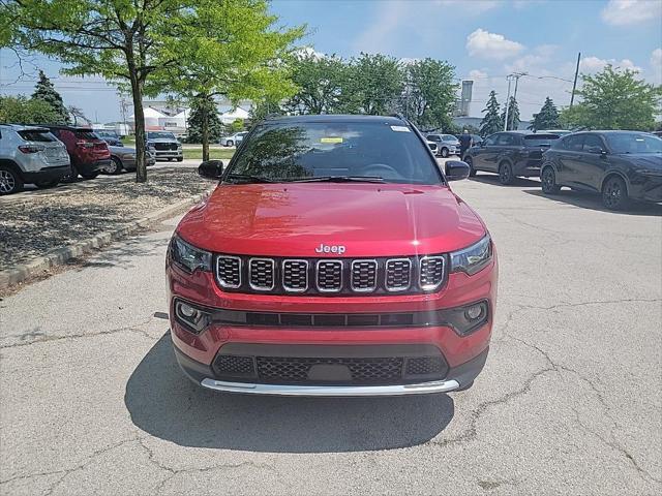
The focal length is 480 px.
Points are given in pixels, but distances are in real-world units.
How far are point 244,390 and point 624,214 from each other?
420 inches

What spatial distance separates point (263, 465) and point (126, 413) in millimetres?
978

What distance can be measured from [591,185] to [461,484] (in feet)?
37.4

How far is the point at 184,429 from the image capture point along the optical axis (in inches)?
108

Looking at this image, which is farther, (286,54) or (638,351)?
(286,54)

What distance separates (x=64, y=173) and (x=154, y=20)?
4.59m

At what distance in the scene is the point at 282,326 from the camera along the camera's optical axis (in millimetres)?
2379

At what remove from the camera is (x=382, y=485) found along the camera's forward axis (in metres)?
2.33

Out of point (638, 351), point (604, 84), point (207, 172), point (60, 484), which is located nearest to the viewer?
point (60, 484)

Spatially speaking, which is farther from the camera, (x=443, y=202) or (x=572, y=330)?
(x=572, y=330)

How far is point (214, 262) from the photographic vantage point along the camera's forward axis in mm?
2477

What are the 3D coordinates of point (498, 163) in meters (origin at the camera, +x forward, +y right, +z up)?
(16.97, 5.90, 2.98)

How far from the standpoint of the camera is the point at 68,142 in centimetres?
1401

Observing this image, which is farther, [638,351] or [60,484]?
[638,351]

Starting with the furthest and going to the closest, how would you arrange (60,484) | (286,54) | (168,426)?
(286,54) → (168,426) → (60,484)

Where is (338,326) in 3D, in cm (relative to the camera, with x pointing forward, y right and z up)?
(236, 4, -38)

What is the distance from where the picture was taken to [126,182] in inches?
538

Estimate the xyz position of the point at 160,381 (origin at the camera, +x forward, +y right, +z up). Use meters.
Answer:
(3.23, -1.15, -0.90)

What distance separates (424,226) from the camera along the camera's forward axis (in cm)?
261

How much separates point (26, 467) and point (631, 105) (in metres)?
41.2

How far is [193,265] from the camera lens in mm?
2543

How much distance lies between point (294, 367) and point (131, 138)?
63389 millimetres

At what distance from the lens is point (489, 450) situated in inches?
102
